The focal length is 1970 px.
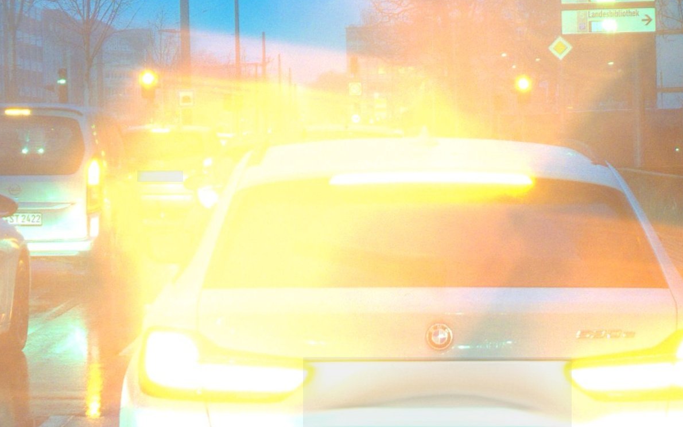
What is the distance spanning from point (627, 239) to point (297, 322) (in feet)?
2.97

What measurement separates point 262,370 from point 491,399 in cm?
61

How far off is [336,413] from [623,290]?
817 millimetres

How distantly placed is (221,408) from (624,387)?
106 cm

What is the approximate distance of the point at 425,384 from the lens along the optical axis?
5.19m

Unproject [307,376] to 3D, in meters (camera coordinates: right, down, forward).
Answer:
(-0.09, 0.42, 5.16)

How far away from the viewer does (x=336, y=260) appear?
5.21m

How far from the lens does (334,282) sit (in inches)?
205

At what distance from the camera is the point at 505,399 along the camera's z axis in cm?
519

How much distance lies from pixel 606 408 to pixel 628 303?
11.0 inches

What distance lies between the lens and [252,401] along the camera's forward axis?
522 centimetres

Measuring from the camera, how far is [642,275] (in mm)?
5180

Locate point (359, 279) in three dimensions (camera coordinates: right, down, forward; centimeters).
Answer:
(5, 17, 522)

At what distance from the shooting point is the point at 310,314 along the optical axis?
5198 mm

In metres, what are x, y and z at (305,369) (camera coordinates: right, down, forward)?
(-0.09, 0.41, 5.20)

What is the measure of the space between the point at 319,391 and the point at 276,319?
0.73 feet

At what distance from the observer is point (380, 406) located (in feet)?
17.0

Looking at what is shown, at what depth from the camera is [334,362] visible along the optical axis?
519 centimetres
